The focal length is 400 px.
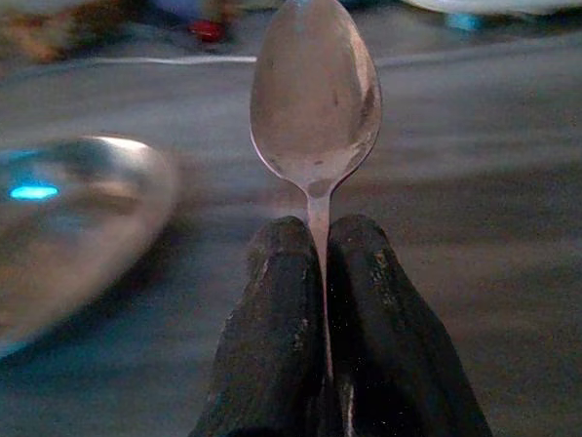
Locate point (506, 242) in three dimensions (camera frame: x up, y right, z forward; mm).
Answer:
(-9, 84, 154)

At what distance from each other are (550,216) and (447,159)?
0.055 meters

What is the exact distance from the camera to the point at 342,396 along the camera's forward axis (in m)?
0.070

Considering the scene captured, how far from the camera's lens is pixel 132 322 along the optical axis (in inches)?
5.76

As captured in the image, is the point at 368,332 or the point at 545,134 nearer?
the point at 368,332

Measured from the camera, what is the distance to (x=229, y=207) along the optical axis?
0.627 feet

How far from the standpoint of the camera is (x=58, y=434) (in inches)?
4.76

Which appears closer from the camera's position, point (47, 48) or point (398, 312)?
point (398, 312)

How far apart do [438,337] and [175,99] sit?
0.967 ft

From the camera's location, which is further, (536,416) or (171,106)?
(171,106)

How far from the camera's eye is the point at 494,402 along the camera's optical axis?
4.37 inches

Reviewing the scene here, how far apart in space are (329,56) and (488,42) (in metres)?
0.239

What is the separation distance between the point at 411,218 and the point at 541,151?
0.083m

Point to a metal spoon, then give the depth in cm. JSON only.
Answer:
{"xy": [314, 91], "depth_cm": 12.5}

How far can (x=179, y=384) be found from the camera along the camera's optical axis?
0.419ft

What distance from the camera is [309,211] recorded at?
114mm

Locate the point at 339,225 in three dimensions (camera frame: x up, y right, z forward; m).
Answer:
(-0.002, 0.011, 0.091)

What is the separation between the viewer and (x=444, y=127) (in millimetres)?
223
